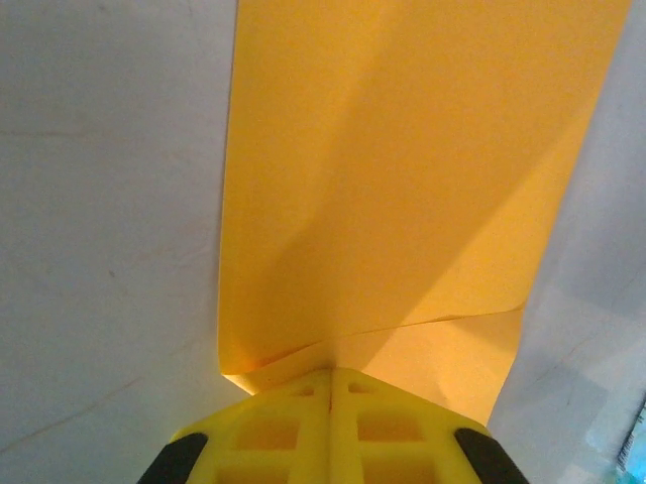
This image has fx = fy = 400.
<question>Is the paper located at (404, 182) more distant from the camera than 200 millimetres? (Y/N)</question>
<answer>N</answer>
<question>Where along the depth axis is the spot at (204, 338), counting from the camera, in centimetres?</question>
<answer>about 7.3 centimetres</answer>
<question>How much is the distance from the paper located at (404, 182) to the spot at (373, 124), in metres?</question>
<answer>about 0.015 metres</answer>
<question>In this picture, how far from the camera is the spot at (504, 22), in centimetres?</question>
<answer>about 8.7 centimetres</answer>
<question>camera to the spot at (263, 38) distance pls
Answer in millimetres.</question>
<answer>about 62 millimetres</answer>
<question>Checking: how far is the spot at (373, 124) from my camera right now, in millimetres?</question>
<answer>about 78 millimetres</answer>
